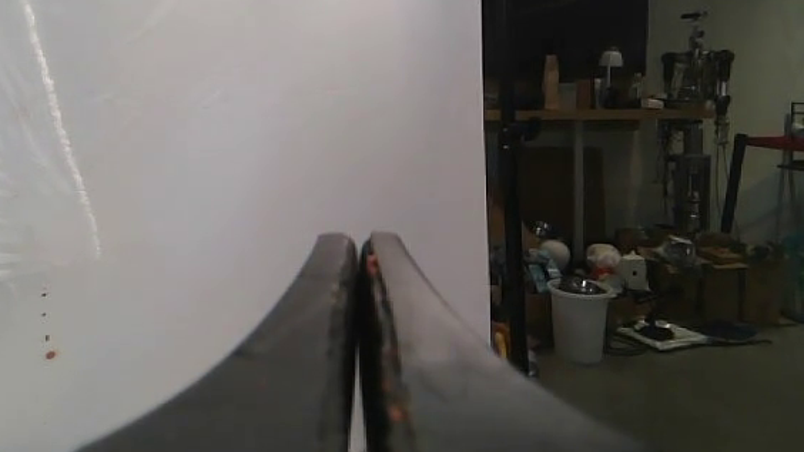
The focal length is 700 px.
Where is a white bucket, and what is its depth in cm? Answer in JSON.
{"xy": [580, 315], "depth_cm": 294.2}
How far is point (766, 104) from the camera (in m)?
3.64
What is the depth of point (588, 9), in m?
3.49
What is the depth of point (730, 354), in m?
2.94
